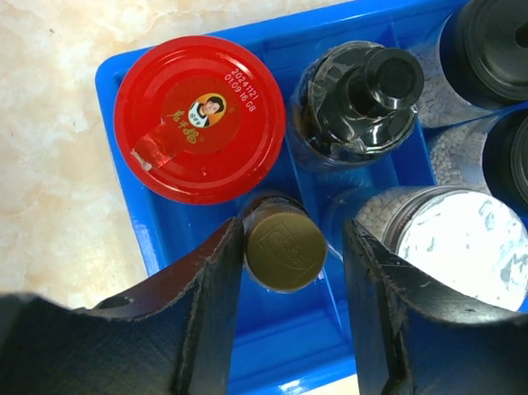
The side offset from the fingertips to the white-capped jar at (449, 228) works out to 2 in to the right.
